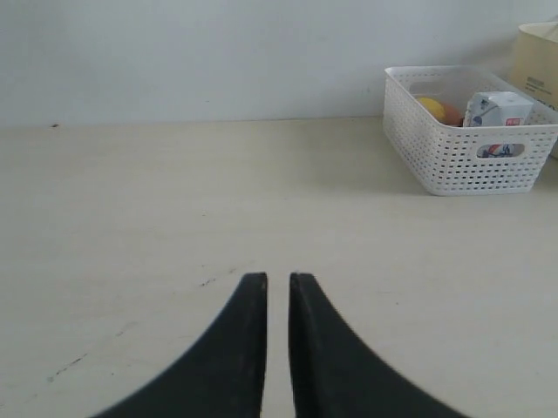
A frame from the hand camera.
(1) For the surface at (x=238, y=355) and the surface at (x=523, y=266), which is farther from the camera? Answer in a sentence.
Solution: The more distant is the surface at (x=523, y=266).
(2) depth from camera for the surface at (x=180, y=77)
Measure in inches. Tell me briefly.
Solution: About 25.1 inches.
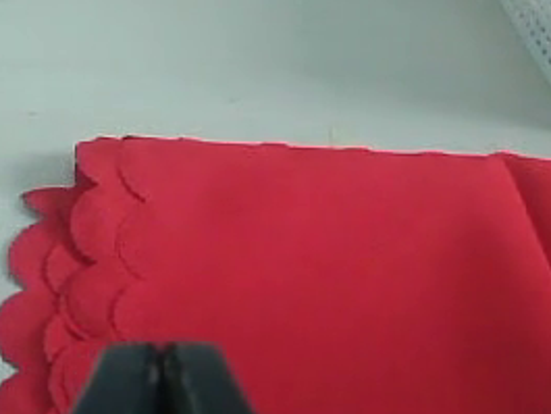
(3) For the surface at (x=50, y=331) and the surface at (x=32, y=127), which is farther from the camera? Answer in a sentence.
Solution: The more distant is the surface at (x=32, y=127).
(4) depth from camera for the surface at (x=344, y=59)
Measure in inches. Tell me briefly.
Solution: About 21.0 inches.
